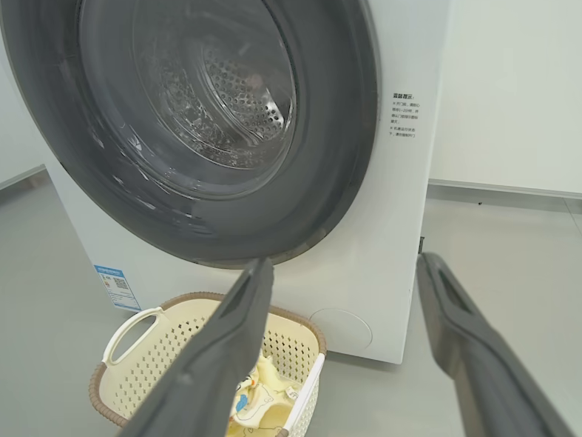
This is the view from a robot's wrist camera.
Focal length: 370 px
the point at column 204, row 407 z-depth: 71mm
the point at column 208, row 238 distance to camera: 533mm
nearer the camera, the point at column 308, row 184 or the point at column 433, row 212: the point at column 308, row 184
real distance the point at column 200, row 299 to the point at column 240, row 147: 264mm
